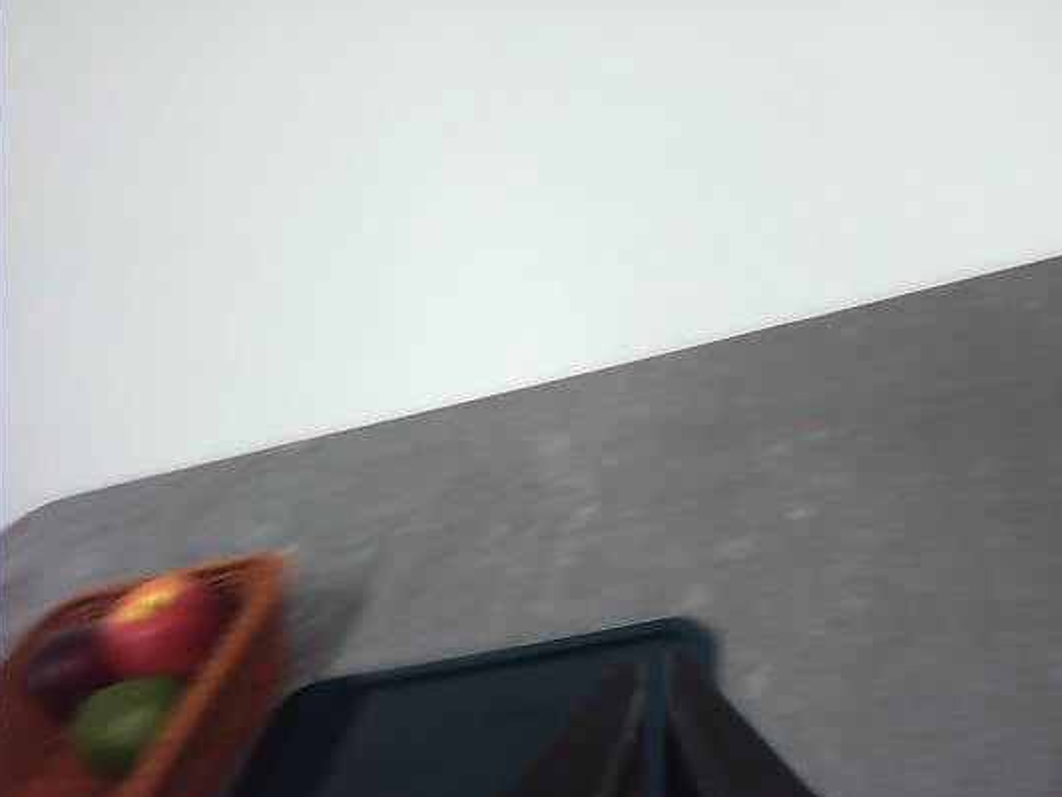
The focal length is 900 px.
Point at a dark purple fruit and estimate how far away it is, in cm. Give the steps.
Location: (64, 670)
Opposite edges: (32, 699), (94, 646)
Apparent size = sqrt((94 - 32)^2 + (699 - 646)^2) = 82 px
Physical size: about 4.8 cm
Distance = focal length * physical size / apparent size = 900 * 4.8 / 82 = 52.7 cm
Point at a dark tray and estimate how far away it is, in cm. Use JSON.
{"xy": [369, 766], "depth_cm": 47.4}
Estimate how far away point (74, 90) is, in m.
0.710
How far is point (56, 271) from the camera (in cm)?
80.1
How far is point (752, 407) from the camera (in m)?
0.672
